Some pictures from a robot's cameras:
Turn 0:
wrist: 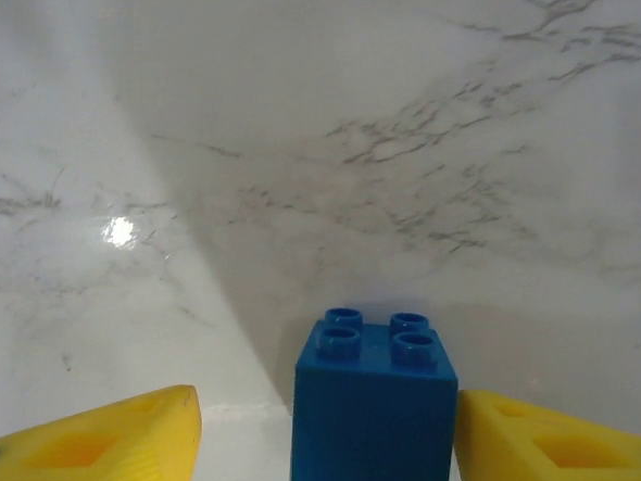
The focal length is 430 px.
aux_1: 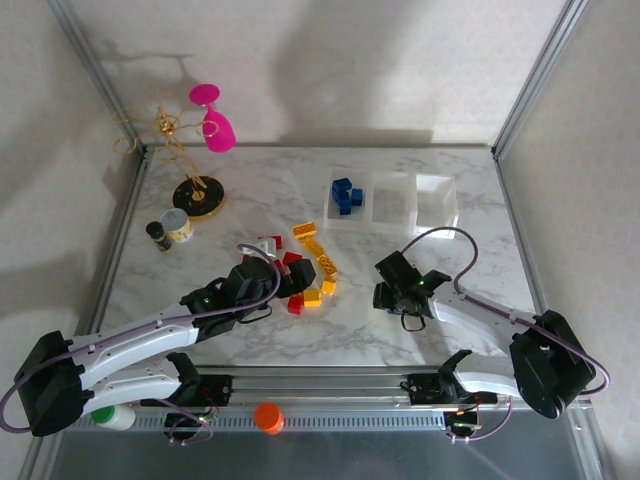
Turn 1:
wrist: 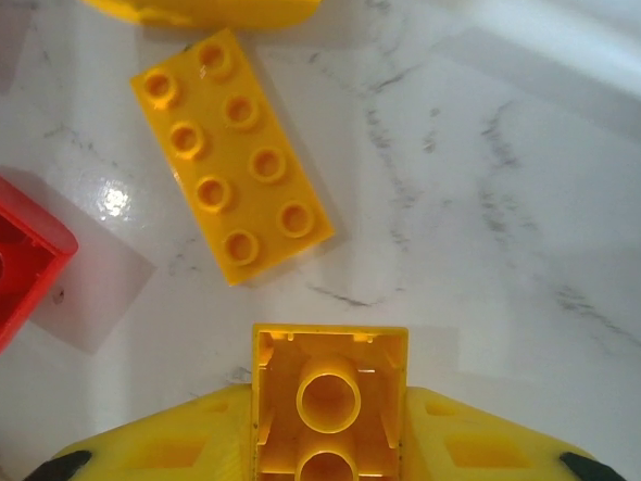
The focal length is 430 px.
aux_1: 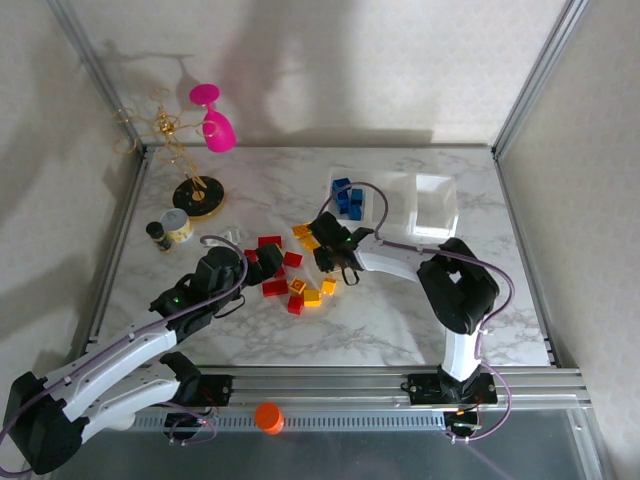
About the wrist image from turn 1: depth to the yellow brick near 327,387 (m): 0.088
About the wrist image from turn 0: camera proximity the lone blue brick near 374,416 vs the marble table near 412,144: lone blue brick
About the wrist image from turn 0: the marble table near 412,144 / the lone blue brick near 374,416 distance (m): 0.064
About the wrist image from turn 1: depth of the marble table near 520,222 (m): 0.121
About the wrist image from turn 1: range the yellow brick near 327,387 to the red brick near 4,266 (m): 0.082
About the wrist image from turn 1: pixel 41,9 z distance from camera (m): 0.128
